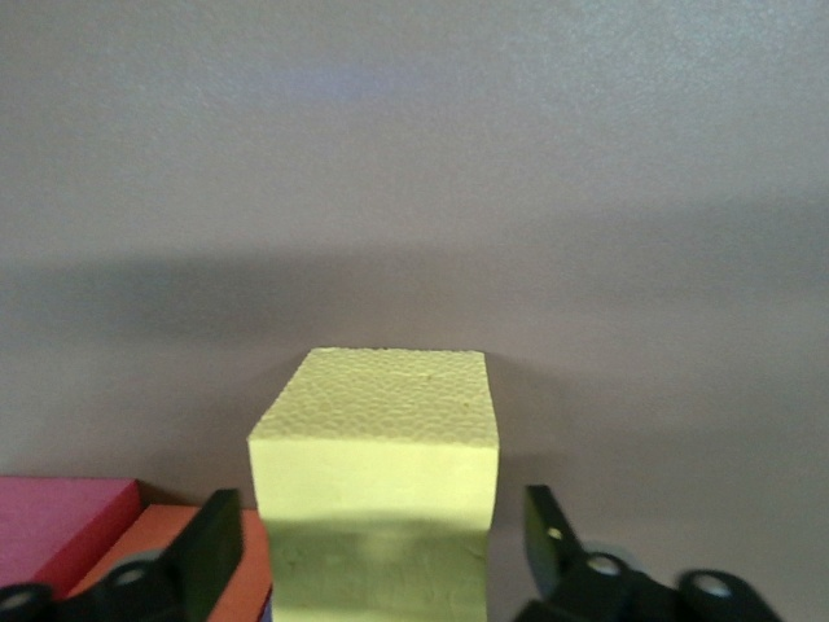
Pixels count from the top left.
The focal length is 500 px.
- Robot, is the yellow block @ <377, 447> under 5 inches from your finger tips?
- yes
